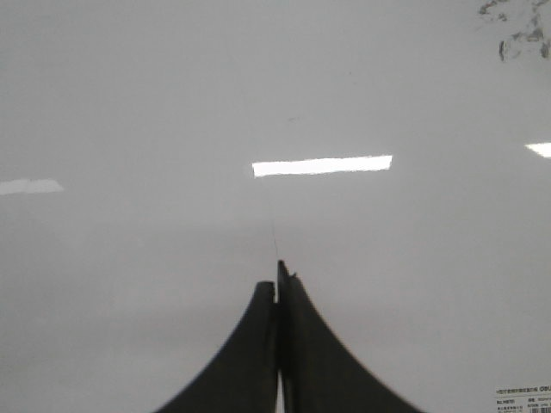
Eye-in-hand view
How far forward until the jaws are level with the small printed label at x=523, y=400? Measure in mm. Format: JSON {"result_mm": 136}
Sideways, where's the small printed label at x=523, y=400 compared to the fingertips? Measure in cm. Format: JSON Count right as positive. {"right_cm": 17}
